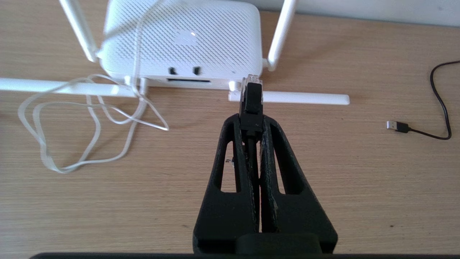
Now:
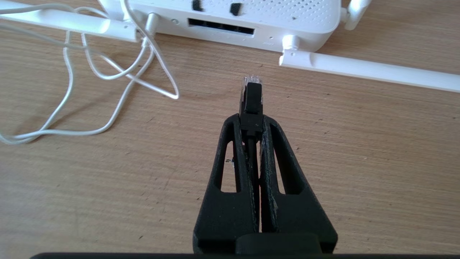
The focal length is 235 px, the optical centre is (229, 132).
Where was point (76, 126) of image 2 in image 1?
[102, 155]
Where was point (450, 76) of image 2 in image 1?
[332, 95]
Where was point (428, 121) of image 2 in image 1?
[326, 123]
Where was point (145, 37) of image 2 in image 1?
[141, 93]
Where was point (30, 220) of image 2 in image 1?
[84, 219]
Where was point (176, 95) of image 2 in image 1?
[165, 127]
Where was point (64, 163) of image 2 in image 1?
[99, 181]
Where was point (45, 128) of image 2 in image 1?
[82, 160]
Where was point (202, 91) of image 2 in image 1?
[182, 122]
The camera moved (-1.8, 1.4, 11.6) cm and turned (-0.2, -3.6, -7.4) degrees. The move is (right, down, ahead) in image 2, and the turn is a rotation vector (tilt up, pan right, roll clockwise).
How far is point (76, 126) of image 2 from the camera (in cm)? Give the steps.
Same point in image 1: (102, 155)
Lens distortion: small
With the camera's turn undone = (102, 155) rotated by (0.2, 3.6, 7.4) degrees = (119, 138)
Parallax in x = 119 - 76 = 43 px
Pixels from centre = 119 - 229 = -110 px
Depth = (focal length · move right - pixels from centre · move ahead) / parallax = (235 · (-1.8) - (-110) · 11.6) / 43 = (-423 - (-1276)) / 43 = 853 / 43 = 19.8 cm
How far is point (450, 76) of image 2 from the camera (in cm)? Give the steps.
Same point in image 1: (332, 95)
Lens distortion: small
With the camera's turn undone = (332, 95) rotated by (0.2, 3.6, 7.4) degrees = (354, 108)
Parallax in x = 354 - 450 = -96 px
Pixels from centre = 354 - 229 = 125 px
Depth = (focal length · move right - pixels from centre · move ahead) / parallax = (235 · (-1.8) - 125 · 11.6) / (-96) = (-423 - 1450) / (-96) = -1873 / (-96) = 19.5 cm
